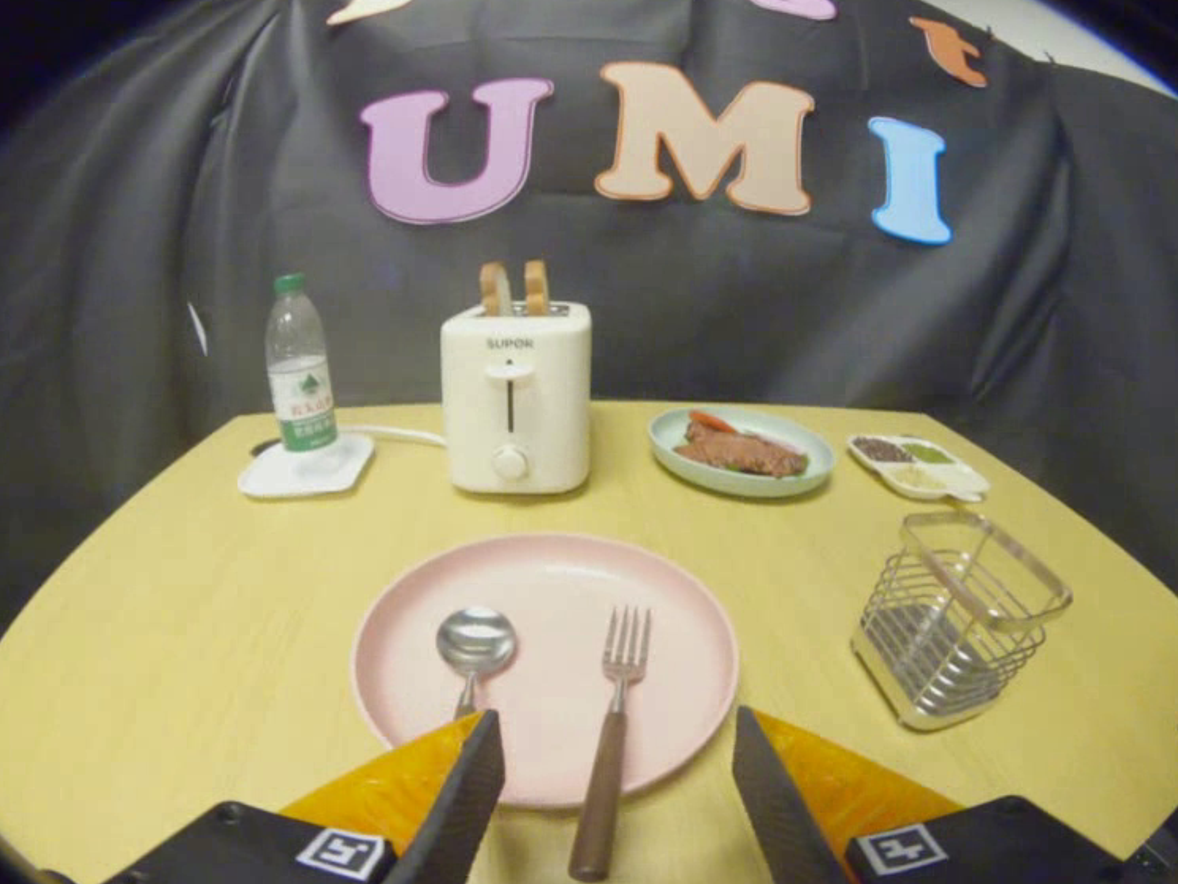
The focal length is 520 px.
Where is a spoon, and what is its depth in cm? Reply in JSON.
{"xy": [472, 640], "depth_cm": 27.4}
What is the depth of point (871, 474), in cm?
57.0
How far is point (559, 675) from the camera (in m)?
0.274
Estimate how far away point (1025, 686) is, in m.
0.262
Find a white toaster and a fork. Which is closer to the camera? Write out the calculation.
White toaster: pixel (515, 355), depth ~ 38.4 cm
Fork: pixel (627, 640), depth ~ 30.2 cm
Depths: 30.2 < 38.4
Answer: fork
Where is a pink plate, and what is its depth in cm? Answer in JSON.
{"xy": [550, 580], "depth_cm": 34.4}
